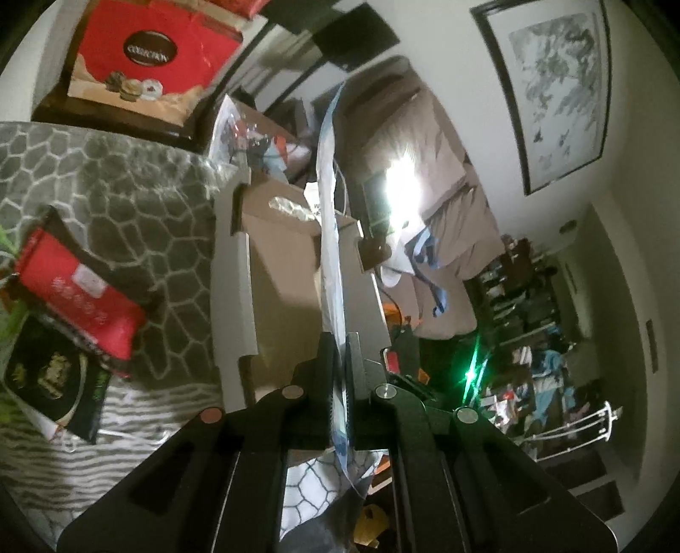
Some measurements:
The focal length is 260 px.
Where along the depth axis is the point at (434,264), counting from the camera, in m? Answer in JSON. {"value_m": 1.445}
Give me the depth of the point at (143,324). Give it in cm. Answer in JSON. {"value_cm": 15.4}
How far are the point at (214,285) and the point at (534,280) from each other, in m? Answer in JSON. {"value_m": 4.151}
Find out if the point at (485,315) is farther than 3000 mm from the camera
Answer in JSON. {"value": false}
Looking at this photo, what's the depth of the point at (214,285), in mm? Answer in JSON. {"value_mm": 207}
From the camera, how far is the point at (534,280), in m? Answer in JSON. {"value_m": 3.069}
